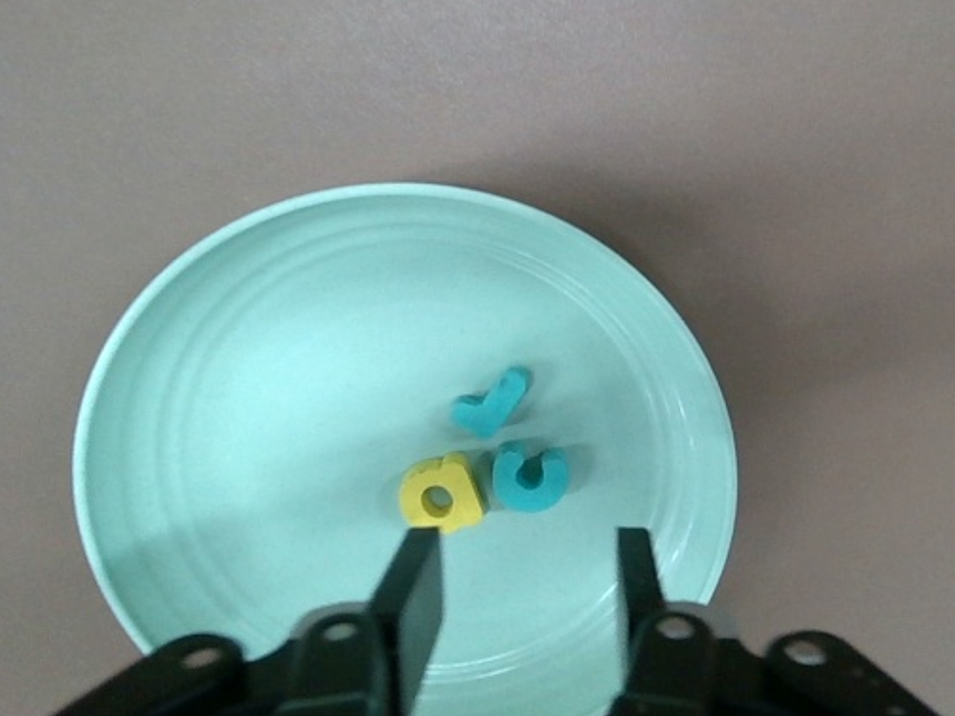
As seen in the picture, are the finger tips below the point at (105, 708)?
No.
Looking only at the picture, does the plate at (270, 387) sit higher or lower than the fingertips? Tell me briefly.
The plate at (270, 387) is higher in the picture.
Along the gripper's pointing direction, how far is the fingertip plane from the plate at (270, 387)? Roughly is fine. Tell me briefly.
Roughly 68 millimetres ahead of the tips.
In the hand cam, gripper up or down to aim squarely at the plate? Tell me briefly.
Up, in the image.
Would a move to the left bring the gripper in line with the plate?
Yes
